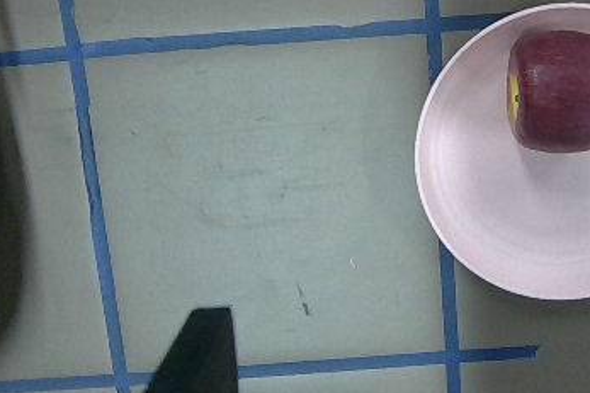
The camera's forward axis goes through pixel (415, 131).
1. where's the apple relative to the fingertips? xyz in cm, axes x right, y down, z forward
7.5, -7.2, 29.9
